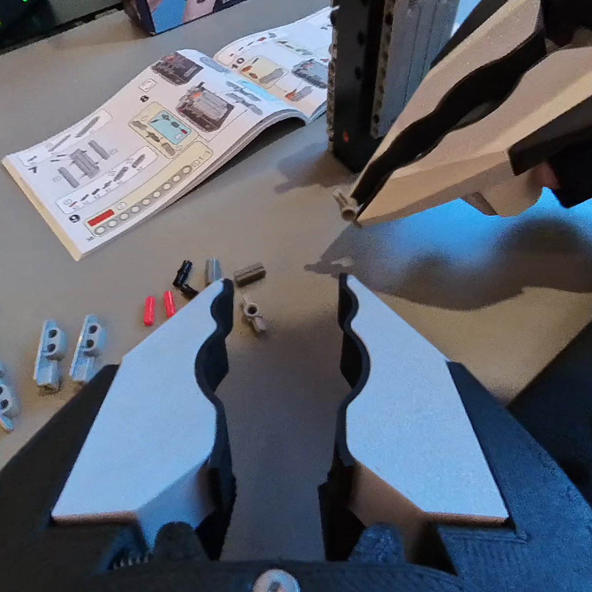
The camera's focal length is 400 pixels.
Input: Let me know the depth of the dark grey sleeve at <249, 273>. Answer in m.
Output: 0.21 m
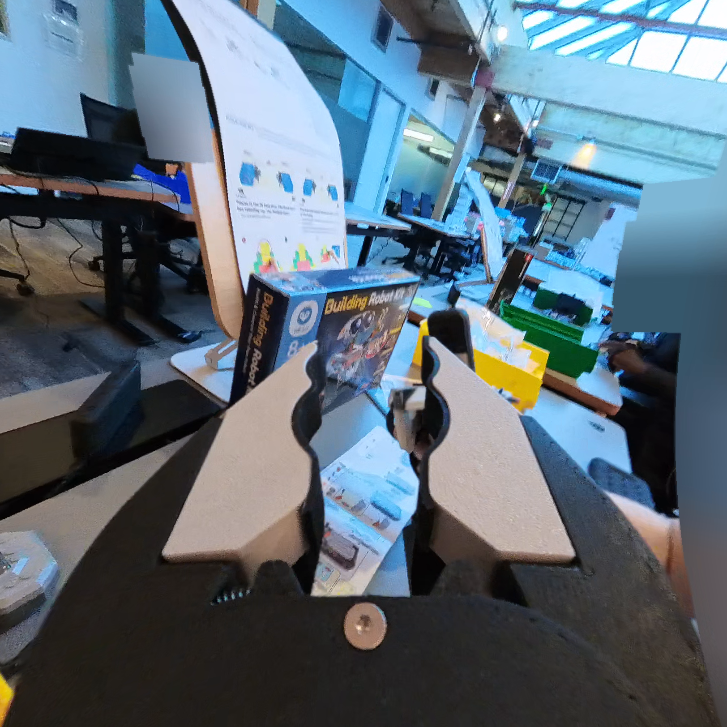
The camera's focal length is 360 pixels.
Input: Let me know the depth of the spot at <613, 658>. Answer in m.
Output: 0.05 m
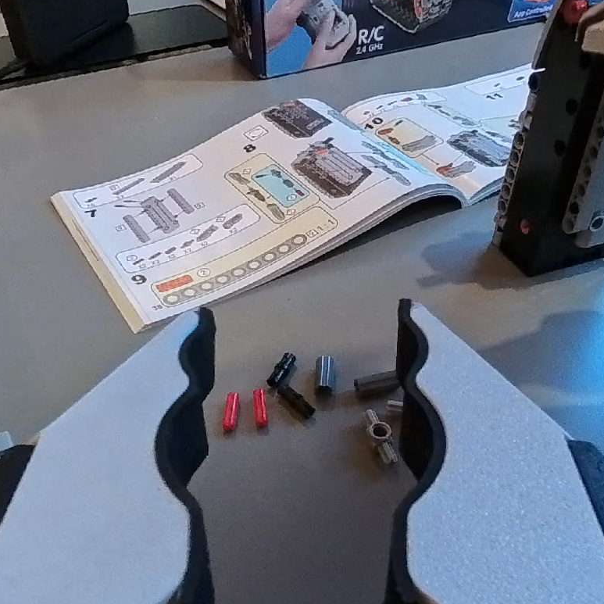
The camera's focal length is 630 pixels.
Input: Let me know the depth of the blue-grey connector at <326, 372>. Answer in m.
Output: 0.23 m
